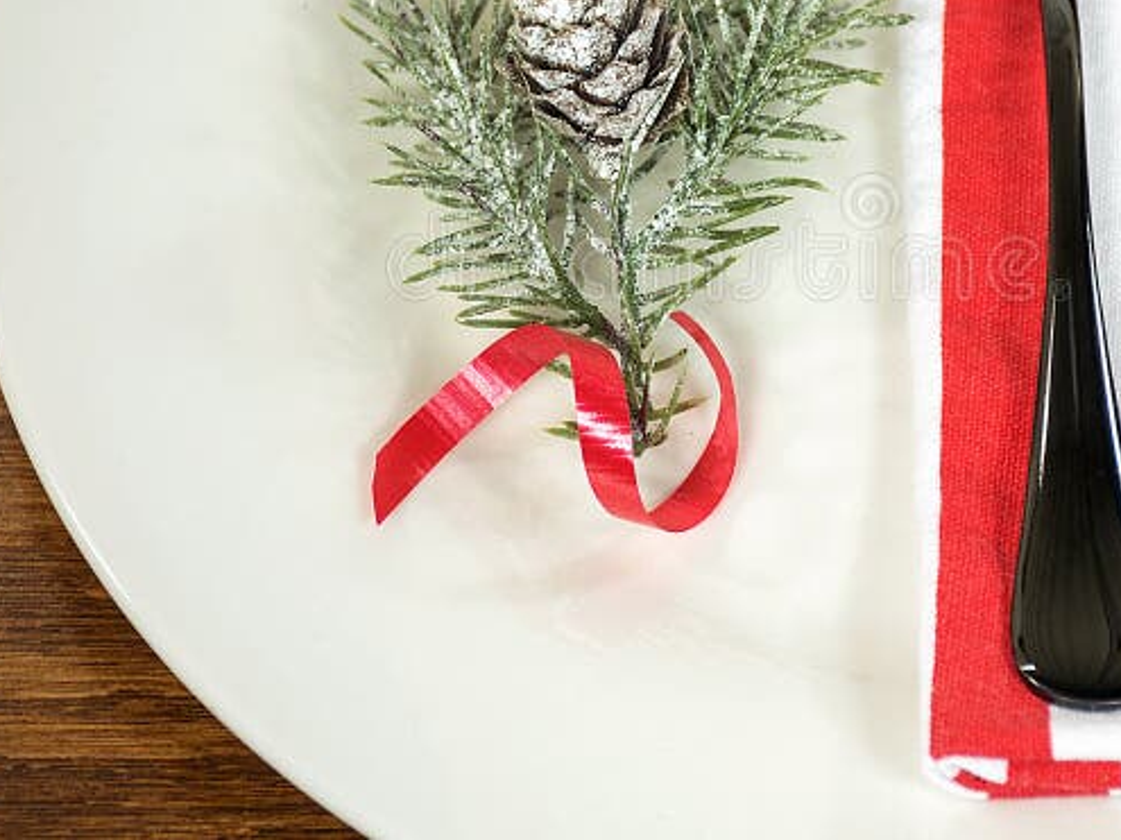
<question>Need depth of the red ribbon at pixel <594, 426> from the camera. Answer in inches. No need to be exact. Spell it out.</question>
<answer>fourteen inches</answer>
